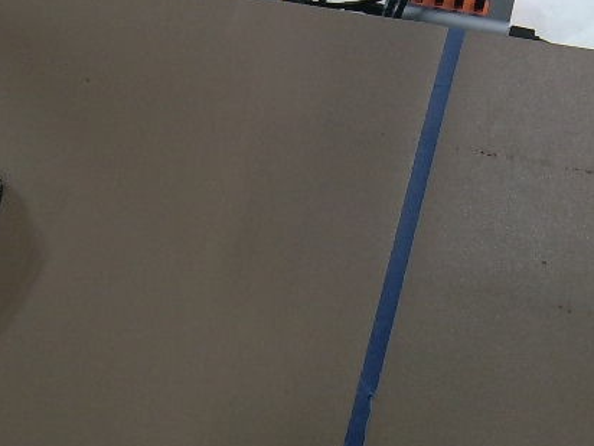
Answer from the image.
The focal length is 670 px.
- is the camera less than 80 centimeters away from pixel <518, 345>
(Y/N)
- Y
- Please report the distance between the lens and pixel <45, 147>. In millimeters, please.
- about 420 millimeters
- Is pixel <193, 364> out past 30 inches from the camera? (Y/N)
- N
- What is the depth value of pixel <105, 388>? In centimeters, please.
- about 36.2 centimeters
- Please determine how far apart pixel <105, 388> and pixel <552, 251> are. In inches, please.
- about 9.9 inches
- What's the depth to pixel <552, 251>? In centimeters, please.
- about 34.9 centimeters
